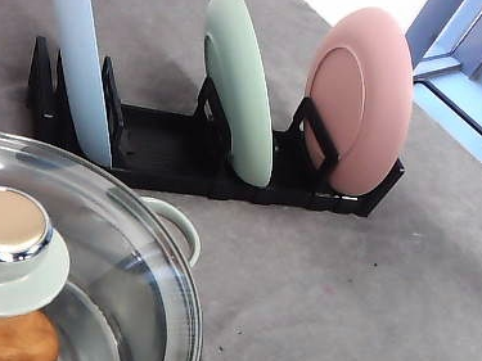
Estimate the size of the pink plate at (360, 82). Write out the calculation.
True size ≈ 18.9 cm
Edge pixels: (359, 10), (359, 194)
Size in the image = 194 - 10 = 184 px
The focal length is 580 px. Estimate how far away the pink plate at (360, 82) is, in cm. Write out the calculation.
Depth = focal length × true size / size in the image = 580 × 18.9 / 184 = 59.6 cm
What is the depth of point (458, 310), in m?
0.677
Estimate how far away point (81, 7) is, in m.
0.424
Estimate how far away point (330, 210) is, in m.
0.702
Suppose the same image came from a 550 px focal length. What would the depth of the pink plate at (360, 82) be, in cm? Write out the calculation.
Depth = focal length × true size / size in the image = 550 × 18.9 / 184 = 56.5 cm
